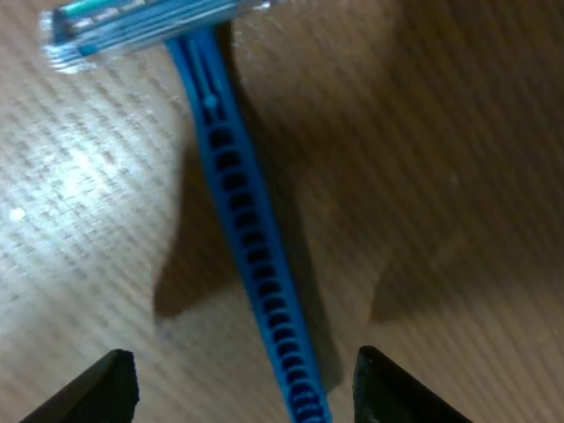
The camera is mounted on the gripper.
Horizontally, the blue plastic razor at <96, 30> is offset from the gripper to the left.
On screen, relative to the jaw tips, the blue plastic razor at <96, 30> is higher.
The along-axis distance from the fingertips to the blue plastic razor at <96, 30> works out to 0.012 meters.
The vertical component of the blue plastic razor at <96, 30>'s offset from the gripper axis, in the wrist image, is 0.072 meters up.
